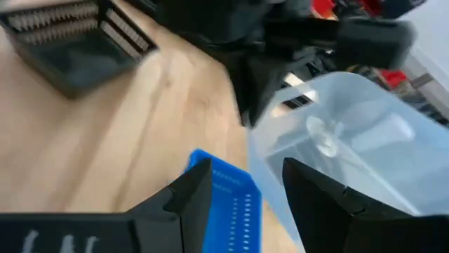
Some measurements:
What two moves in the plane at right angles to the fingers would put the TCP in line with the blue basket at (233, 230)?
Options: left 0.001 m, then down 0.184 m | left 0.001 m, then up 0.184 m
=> left 0.001 m, then down 0.184 m
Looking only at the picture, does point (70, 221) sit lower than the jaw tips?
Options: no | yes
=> yes
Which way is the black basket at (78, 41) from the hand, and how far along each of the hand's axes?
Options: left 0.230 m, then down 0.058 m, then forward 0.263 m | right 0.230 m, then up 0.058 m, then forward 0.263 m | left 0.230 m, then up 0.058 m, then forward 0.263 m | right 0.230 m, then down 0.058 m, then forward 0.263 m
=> left 0.230 m, then up 0.058 m, then forward 0.263 m
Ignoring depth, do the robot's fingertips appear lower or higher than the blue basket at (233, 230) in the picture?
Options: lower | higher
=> higher
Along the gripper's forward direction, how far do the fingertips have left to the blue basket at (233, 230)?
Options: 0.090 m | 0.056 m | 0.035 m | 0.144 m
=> 0.144 m
